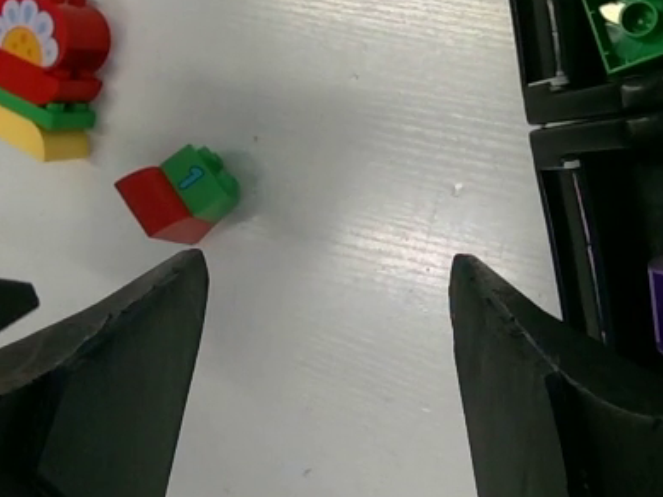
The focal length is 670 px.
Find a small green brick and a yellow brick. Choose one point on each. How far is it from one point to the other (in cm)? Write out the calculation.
Small green brick: at (208, 189), depth ≈ 32.3 cm
Yellow brick: at (46, 145), depth ≈ 37.0 cm
Difference in the image plane ≈ 10.3 cm
Depth difference = 37.0 - 32.3 = 4.7 cm
Total distance = √(difference in the image plane² + depth difference²) = √(10.3² + 4.7²) = 11.3 cm
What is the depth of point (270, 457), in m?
0.366
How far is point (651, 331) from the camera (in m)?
0.249
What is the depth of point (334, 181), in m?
0.327
